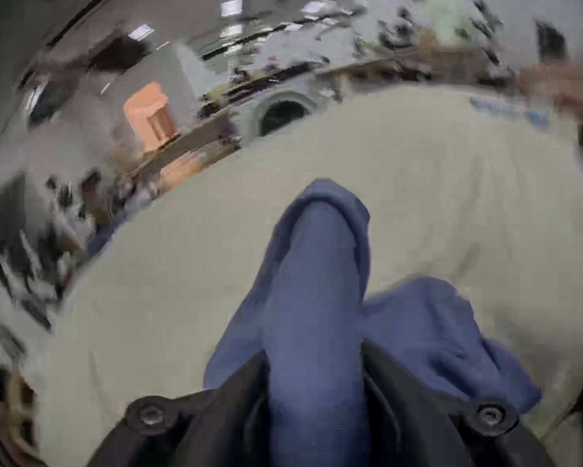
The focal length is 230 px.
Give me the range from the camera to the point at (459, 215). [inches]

8.8 in

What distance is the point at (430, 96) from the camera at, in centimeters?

58.8 cm

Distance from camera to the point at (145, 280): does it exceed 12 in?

Yes

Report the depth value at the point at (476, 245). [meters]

0.186 m

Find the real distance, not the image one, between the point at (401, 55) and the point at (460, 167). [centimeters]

153.8 cm

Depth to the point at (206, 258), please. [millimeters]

391 mm

